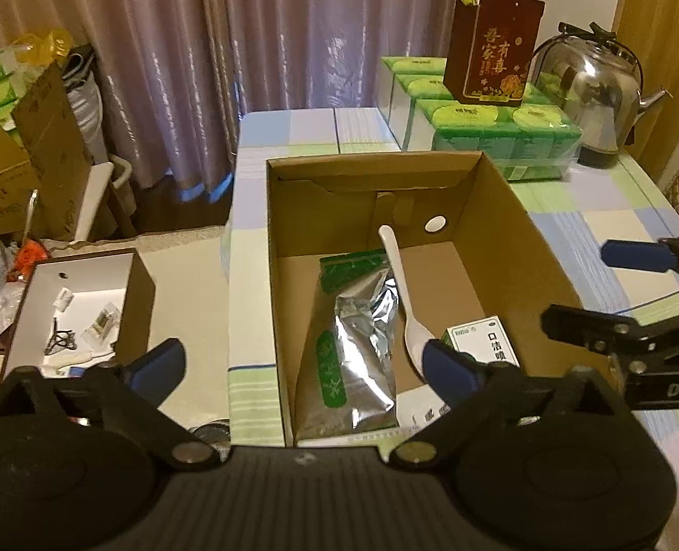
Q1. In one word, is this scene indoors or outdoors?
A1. Indoors

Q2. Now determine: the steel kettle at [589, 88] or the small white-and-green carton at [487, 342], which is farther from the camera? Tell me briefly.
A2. Looks like the steel kettle.

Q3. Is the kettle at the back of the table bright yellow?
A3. No, the kettle is a shiny silver metal colour.

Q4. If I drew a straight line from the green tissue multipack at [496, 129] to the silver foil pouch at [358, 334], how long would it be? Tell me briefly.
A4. The distance is about 0.337 m.

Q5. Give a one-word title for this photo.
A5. Unpacking

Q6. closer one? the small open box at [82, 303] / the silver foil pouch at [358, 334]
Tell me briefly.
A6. The silver foil pouch is nearer the lens.

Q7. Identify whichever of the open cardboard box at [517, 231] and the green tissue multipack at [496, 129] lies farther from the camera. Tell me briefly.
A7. Looks like the green tissue multipack.

